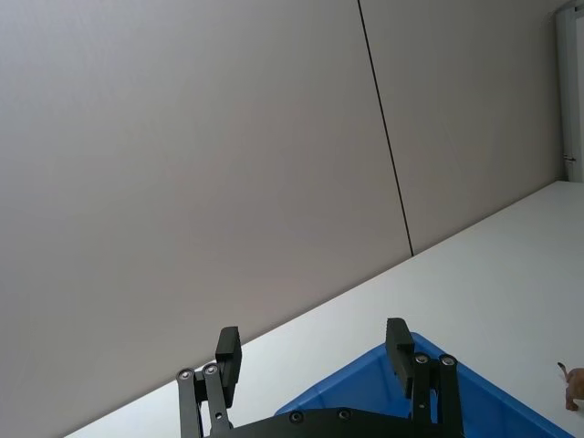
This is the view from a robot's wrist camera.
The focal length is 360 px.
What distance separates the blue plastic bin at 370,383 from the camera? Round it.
approx. 15 in
